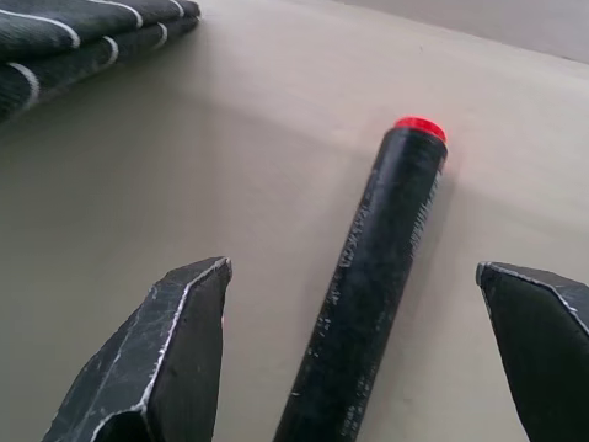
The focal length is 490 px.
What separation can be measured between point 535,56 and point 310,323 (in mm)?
105

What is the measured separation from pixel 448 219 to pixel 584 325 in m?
0.064

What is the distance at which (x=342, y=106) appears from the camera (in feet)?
0.489

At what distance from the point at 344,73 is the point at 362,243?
2.46 inches

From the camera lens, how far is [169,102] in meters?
0.160

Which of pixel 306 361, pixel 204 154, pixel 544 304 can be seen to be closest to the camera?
pixel 544 304

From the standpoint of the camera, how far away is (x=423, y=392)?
0.374ft

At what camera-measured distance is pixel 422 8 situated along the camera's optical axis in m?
0.158

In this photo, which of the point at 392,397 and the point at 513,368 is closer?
the point at 513,368

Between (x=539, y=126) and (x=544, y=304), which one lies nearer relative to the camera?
(x=544, y=304)

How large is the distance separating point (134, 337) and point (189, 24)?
0.431 ft

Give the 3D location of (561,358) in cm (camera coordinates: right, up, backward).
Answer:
(4.0, -2.0, -7.0)

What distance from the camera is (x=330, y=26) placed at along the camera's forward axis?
0.531 feet

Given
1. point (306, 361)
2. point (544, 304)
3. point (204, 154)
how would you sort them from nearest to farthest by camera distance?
point (544, 304) < point (306, 361) < point (204, 154)

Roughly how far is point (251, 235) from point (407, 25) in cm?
8.6

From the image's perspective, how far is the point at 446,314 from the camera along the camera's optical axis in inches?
4.71

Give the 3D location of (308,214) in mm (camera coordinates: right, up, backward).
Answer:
(4, 2, -137)

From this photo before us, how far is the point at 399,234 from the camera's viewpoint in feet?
0.391

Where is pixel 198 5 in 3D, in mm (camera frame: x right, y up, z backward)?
(-34, 77, -174)

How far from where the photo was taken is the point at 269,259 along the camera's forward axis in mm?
133

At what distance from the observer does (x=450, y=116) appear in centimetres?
14.1

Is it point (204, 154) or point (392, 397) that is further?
point (204, 154)
